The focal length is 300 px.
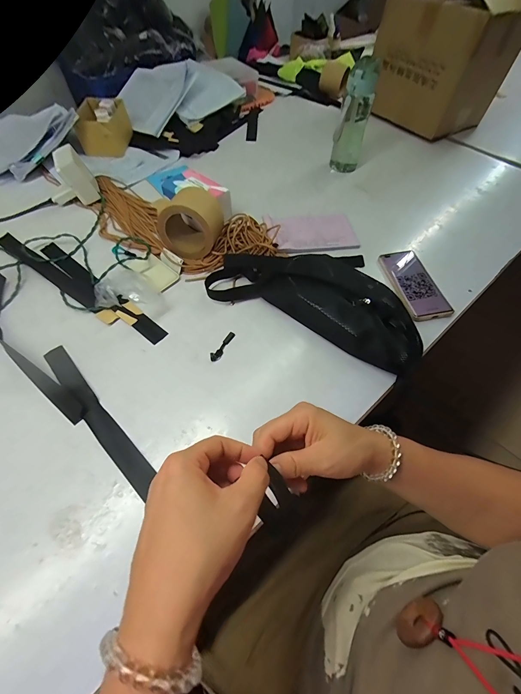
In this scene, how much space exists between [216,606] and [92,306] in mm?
501

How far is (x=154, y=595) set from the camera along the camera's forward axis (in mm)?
162

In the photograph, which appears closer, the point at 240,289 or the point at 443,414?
the point at 240,289

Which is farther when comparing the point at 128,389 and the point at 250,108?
the point at 250,108

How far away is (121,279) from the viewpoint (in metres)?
0.515

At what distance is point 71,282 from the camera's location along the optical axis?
0.546m

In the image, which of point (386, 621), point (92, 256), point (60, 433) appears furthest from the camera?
point (92, 256)

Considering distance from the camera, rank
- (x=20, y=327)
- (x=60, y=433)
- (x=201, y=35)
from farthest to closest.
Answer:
(x=201, y=35), (x=20, y=327), (x=60, y=433)

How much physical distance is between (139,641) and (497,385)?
2031 mm

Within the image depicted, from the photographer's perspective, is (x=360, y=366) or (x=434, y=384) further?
(x=434, y=384)

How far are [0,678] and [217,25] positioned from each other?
268.4 centimetres

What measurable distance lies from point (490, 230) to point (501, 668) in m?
1.057

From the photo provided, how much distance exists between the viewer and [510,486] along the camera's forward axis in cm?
29.4

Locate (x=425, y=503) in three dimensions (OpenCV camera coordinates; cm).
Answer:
(16.9, 16.0, 30.4)

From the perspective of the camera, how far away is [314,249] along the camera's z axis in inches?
24.13

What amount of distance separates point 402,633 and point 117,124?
42.32 inches

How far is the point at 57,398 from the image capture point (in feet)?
1.425

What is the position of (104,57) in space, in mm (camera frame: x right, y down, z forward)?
(-770, -1428, 1463)

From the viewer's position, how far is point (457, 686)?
0.575 feet

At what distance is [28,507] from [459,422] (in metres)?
1.964

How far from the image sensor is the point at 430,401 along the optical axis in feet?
5.668

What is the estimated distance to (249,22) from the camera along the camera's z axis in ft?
5.478

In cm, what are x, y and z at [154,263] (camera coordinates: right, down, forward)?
(-20.5, -16.2, 57.4)
